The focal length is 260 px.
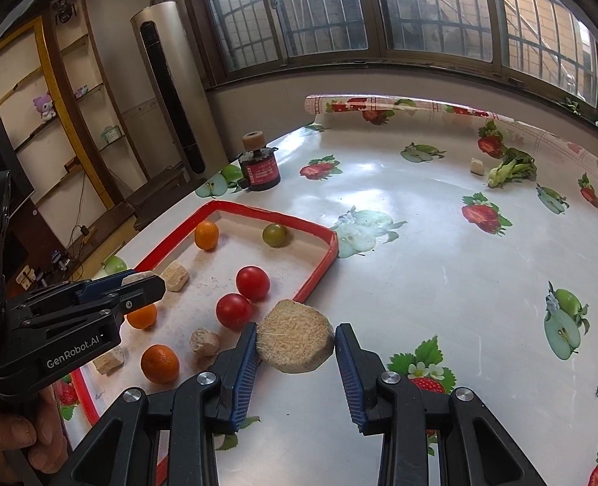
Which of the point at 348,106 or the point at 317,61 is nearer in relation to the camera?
the point at 348,106

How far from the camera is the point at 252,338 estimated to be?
10.4 cm

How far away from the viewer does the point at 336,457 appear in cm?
12.7

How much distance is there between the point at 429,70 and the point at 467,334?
1.218 m

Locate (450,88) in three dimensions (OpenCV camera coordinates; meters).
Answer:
(0.692, -0.727, 0.865)

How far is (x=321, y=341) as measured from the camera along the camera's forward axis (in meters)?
0.106

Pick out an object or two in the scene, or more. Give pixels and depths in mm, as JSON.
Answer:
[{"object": "small pale cube", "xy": [476, 165], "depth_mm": 334}]

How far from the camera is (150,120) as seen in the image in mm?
1683

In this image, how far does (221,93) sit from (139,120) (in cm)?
71.6

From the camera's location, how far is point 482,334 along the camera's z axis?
0.547 ft

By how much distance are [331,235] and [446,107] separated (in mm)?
370

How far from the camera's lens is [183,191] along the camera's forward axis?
118.6cm

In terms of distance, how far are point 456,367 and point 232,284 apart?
0.747 feet

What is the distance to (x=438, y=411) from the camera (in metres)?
0.060

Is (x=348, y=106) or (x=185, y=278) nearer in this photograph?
(x=185, y=278)

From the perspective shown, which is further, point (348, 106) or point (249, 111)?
point (249, 111)

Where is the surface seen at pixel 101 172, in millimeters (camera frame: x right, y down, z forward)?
(-1471, -569, 1441)

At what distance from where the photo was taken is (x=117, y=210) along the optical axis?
5.180 ft
